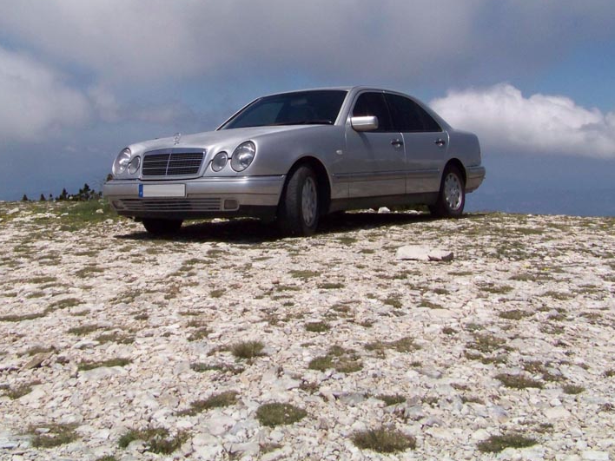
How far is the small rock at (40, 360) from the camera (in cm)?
386.1
